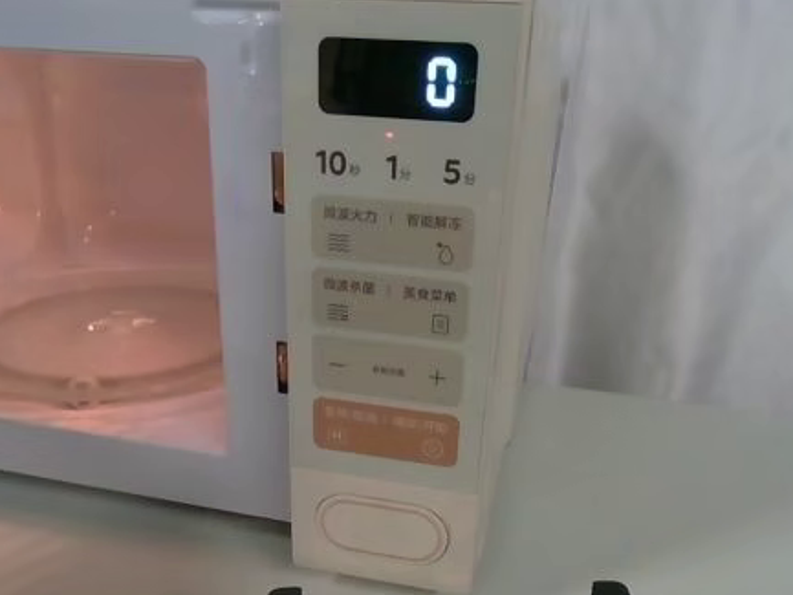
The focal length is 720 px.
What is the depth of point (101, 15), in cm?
24.4
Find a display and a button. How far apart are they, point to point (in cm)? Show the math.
Display: pixel (370, 77), depth ≈ 23.4 cm
Button: pixel (370, 526), depth ≈ 30.5 cm
Gap across the image ≈ 16.1 cm
Depth gap = 30.5 − 23.4 = 7.1 cm
Total distance = √(gap across the image² + depth gap²) = √(16.1² + 7.1²) = 17.6 cm
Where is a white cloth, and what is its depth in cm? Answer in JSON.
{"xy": [773, 229], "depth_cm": 55.5}
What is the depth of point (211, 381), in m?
0.410
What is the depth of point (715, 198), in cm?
55.8
